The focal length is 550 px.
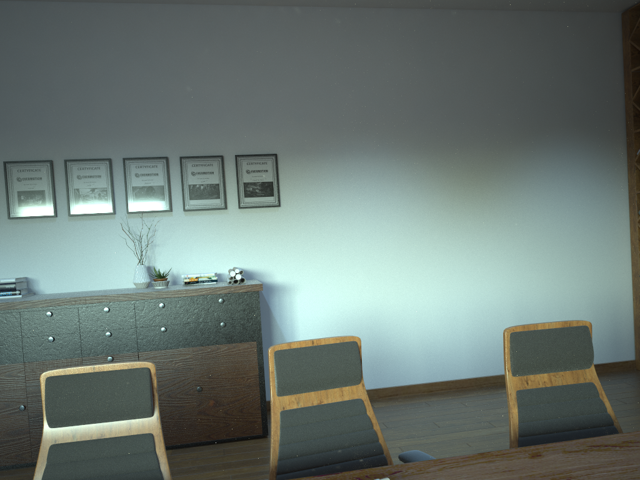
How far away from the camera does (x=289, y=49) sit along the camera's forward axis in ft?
16.7

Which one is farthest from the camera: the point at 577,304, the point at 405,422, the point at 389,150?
the point at 577,304

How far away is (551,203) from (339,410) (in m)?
4.26

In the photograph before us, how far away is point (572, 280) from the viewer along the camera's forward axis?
5.69m

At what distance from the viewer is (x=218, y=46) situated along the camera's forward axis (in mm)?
4977

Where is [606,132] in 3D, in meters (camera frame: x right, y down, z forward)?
(2.96, -1.37, 5.72)

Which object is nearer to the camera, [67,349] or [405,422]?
[67,349]

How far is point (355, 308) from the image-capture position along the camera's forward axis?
527 cm

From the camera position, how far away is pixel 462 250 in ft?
17.9

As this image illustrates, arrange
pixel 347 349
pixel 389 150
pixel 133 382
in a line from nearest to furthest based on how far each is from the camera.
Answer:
pixel 133 382 < pixel 347 349 < pixel 389 150

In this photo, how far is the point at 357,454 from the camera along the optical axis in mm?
2195

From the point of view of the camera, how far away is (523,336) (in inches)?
89.7

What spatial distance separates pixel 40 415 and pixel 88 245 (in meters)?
1.47

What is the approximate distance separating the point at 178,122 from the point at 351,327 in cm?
246

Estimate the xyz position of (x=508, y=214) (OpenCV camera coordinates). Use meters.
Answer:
(1.89, -0.52, 5.54)

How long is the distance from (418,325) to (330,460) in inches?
133

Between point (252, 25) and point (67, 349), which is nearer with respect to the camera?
point (67, 349)

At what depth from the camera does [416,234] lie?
537 cm

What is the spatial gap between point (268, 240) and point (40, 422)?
2342 mm

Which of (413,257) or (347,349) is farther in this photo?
(413,257)

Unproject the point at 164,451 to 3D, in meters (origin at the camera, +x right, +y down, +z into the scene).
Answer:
(-0.56, 0.67, 2.00)

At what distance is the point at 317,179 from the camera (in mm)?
5172

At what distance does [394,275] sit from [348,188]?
949 mm
